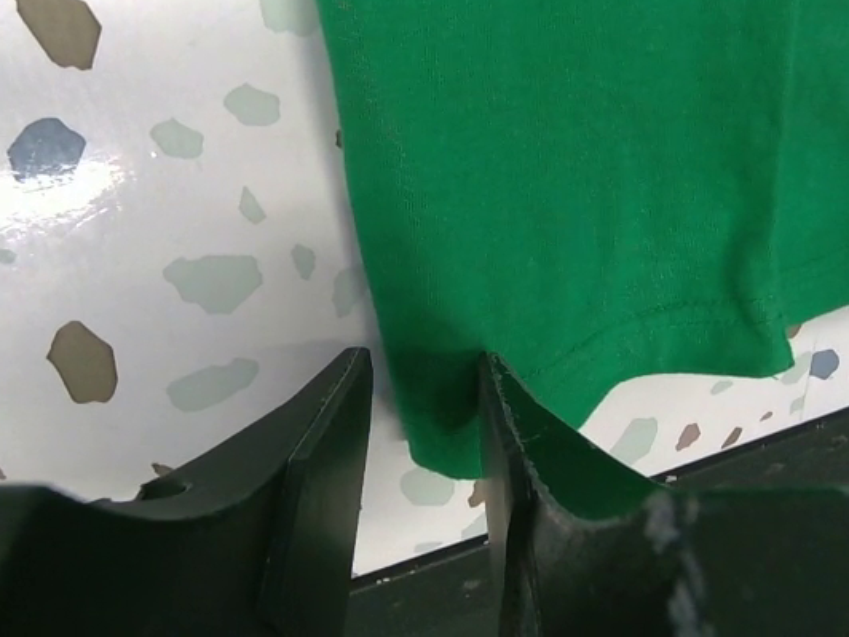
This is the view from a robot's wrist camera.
Along the direction of approach, how far does the green cloth seen at column 647, row 101 lie ahead of the tips? Tell me briefly.
Approx. 2.1 in.
Does aligning the hand with the green cloth seen at column 647, row 101 involve moving right?
Yep
